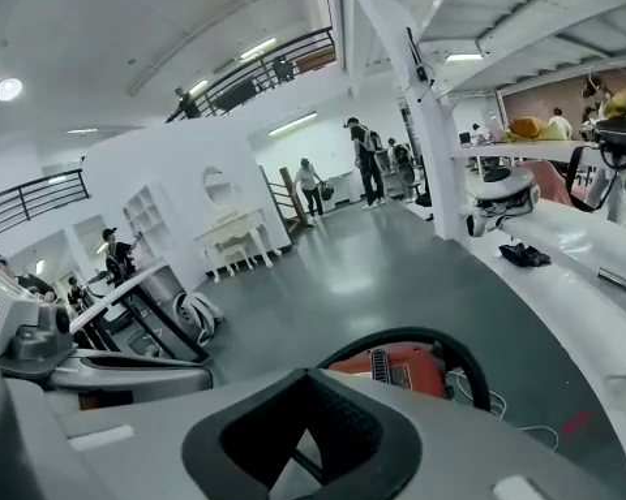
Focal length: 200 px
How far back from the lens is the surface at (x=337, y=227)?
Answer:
3.28 m
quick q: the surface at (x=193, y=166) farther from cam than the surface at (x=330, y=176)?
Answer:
No
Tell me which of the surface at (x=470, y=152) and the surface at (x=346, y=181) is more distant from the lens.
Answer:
The surface at (x=346, y=181)
